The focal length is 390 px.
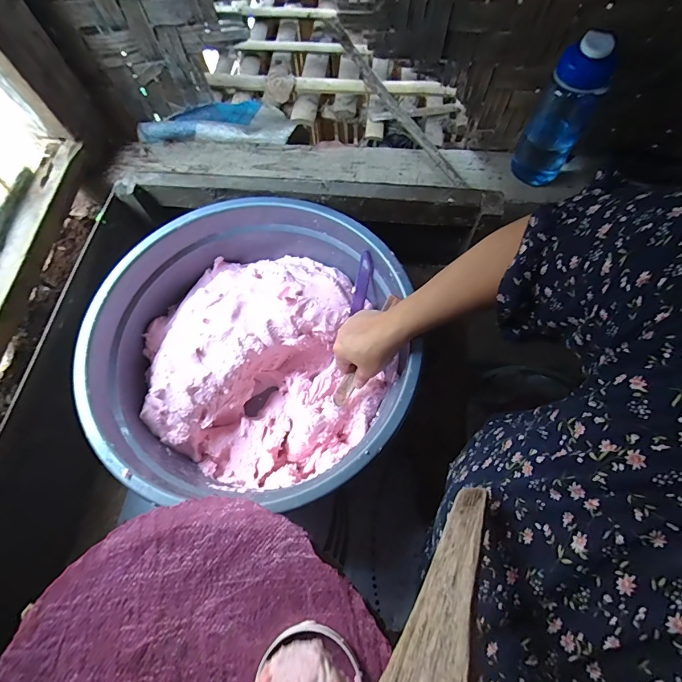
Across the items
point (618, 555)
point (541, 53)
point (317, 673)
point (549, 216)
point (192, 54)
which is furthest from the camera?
point (192, 54)

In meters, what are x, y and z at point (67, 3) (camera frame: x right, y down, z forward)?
(-0.371, -0.458, 0.529)

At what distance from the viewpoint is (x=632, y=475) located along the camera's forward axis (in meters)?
0.202

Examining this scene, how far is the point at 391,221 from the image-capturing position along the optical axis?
0.571 m

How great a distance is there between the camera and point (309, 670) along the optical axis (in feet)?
0.434

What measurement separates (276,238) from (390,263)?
200mm

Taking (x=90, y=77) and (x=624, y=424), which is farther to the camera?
(x=90, y=77)

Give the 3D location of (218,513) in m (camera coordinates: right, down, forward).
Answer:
(-0.112, 0.157, 0.357)

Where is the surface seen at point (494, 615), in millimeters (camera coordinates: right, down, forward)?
(102, 182, 258)

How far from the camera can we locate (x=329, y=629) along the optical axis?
1.062ft

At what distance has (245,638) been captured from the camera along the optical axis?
0.330 meters

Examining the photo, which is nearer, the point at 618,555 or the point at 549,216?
the point at 618,555

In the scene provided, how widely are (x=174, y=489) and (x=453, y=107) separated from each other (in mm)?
736

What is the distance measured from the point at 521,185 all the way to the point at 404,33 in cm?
28.1

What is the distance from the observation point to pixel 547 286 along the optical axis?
1.025ft

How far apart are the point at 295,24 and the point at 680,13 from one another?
0.627 meters

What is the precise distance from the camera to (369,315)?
47.2 centimetres

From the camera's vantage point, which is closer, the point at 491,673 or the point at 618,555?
the point at 618,555

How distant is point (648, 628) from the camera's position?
182 millimetres

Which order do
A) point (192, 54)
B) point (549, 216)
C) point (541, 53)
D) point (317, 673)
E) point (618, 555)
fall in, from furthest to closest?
1. point (192, 54)
2. point (541, 53)
3. point (549, 216)
4. point (618, 555)
5. point (317, 673)

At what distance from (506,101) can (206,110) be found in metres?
0.488

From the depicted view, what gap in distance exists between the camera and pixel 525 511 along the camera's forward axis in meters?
0.255

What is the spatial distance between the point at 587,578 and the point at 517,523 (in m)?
0.048
